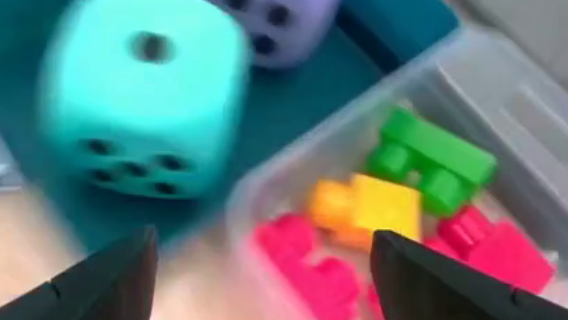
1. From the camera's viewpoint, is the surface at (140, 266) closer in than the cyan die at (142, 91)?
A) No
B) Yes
B)
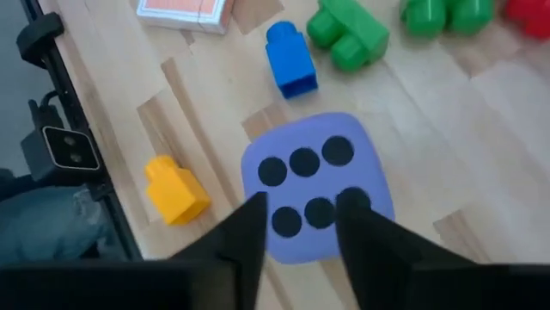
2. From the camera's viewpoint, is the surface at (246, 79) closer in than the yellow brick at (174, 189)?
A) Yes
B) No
B)
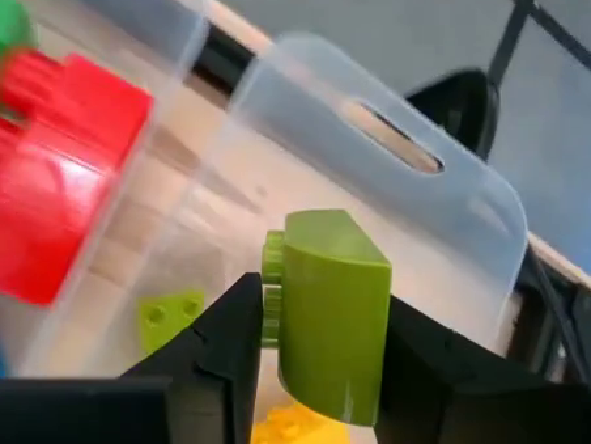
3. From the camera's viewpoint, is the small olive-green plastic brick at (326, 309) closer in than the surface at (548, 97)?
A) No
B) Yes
B)
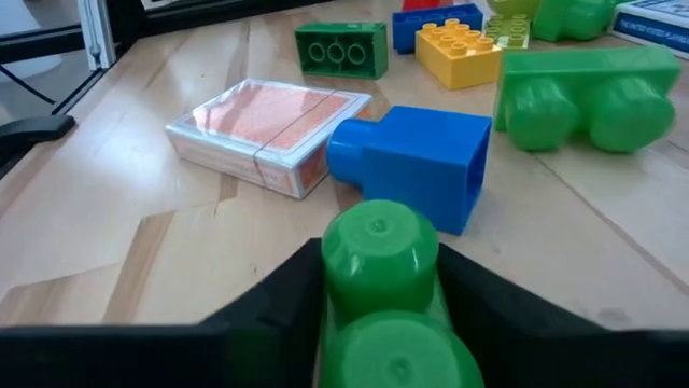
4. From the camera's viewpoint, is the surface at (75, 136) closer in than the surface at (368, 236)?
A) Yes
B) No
B)
